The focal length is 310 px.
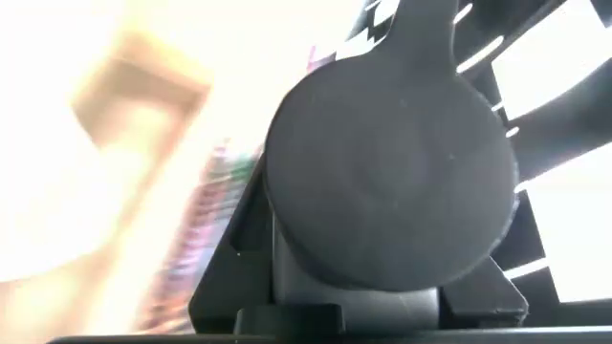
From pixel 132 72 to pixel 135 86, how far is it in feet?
0.142

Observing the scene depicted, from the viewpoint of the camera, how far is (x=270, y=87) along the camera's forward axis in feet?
3.373

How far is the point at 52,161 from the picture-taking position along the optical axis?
0.482 m

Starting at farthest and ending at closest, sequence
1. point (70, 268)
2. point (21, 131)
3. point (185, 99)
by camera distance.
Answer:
point (185, 99), point (70, 268), point (21, 131)

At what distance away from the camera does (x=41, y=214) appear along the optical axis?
0.472m

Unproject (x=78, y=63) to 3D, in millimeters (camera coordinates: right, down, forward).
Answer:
(-411, -193, 562)

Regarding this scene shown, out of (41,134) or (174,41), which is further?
(174,41)

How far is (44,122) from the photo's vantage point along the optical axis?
456mm

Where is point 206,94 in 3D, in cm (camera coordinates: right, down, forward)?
(-28.9, -22.1, 90.9)

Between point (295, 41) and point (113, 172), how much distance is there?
31.99 inches

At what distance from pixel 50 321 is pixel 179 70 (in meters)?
0.639

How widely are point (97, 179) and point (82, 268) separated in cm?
24.7

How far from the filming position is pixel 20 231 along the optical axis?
45.2cm

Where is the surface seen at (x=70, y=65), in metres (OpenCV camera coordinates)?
(-0.410, -0.183, 0.541)

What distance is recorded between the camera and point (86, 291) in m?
0.607

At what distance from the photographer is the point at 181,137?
0.835 m

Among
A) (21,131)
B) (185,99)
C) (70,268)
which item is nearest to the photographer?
(21,131)

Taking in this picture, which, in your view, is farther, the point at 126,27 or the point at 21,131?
the point at 126,27

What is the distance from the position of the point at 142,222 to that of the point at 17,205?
0.259 meters

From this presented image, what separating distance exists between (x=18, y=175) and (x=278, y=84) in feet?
2.379

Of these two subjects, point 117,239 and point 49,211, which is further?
point 117,239

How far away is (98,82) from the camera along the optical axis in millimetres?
640

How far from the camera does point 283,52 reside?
1137mm
